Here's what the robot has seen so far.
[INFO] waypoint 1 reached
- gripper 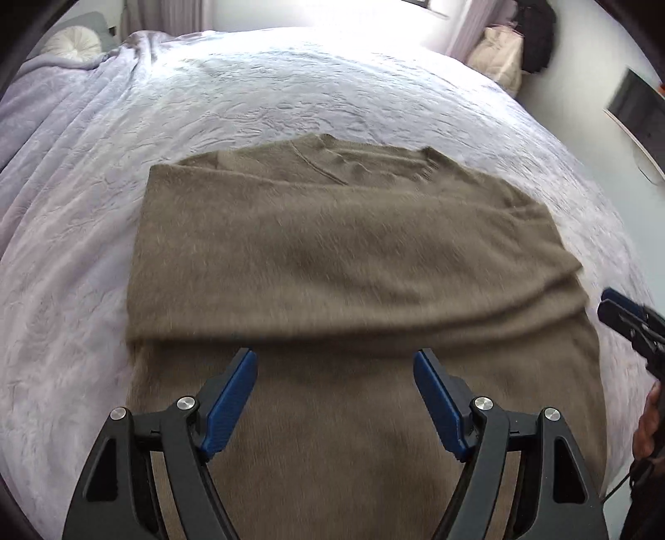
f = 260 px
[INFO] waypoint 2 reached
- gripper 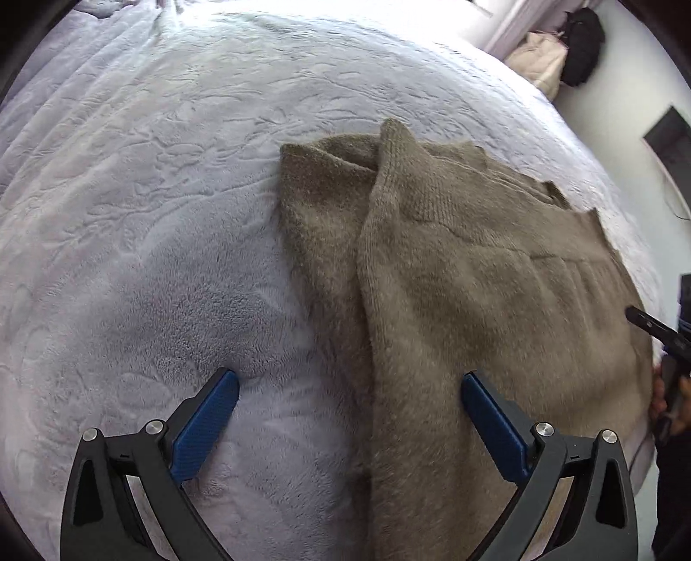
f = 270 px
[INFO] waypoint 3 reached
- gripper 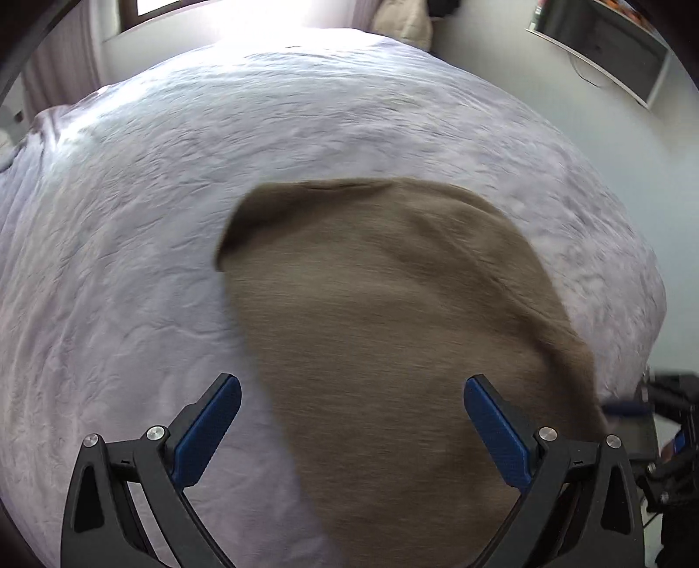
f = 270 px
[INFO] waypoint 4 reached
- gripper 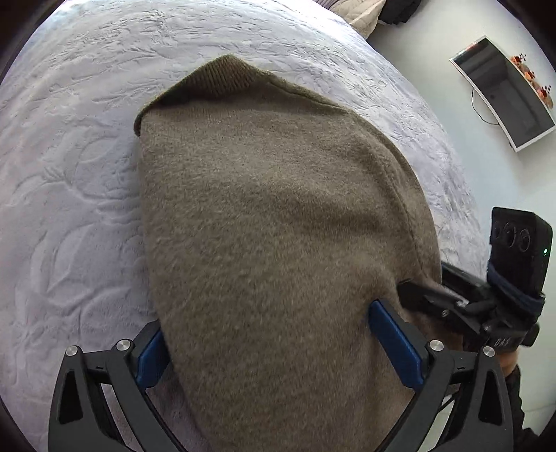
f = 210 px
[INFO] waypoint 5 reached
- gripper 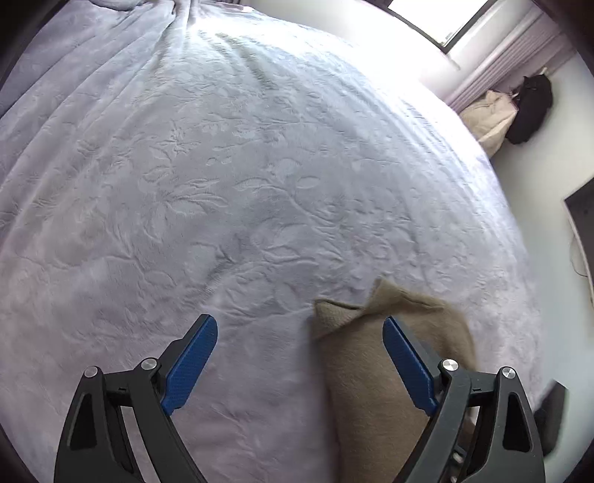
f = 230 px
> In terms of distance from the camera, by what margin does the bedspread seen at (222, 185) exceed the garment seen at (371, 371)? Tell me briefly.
Something like 4.2 cm.
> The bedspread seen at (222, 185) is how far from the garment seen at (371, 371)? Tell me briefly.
approx 20.8 cm
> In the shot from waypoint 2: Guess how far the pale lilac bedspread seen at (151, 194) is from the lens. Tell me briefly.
11.3 cm from the camera.
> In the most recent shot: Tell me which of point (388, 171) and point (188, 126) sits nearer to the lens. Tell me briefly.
It's point (188, 126).
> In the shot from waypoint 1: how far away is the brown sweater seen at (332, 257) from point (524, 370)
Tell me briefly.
roughly 16.4 cm
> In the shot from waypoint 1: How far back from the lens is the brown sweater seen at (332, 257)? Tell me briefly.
Around 15.8 cm.
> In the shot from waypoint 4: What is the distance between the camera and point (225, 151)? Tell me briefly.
It's about 9.3 cm away.
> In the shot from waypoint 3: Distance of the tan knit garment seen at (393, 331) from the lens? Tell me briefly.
Estimated at 12.7 cm.
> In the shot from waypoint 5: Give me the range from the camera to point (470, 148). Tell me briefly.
Estimated at 67.4 cm.
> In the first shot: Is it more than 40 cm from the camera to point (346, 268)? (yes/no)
No
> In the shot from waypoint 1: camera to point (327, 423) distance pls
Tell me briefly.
Approximately 11.8 cm.
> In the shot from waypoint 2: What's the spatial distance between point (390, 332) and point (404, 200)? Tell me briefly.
About 7.0 cm, straight-line.
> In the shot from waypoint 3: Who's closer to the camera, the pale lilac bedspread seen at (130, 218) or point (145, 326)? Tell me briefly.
That would be point (145, 326).
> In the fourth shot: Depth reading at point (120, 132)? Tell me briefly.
It's roughly 9.7 cm from the lens.
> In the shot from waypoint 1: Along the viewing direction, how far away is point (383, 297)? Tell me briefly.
Looks like 15.1 cm.
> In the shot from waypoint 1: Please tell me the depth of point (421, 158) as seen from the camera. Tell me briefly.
It's 23.1 cm away.
